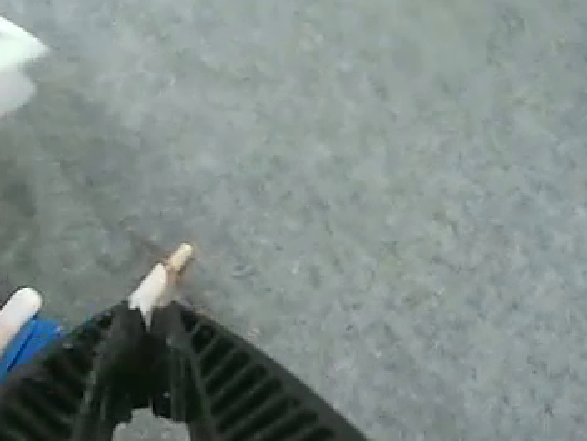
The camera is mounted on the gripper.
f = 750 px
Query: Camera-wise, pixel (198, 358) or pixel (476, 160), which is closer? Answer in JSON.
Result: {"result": "pixel (198, 358)"}
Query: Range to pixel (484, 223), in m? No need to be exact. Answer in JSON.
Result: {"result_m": 0.36}
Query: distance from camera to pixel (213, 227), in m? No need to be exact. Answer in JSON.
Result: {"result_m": 0.31}
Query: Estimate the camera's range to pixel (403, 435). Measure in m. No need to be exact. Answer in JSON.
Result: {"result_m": 0.32}
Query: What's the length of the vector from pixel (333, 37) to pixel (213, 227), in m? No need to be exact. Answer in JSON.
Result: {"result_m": 0.11}
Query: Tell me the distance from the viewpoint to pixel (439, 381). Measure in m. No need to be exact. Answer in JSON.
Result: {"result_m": 0.33}
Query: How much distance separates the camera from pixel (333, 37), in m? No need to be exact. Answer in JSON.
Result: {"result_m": 0.35}
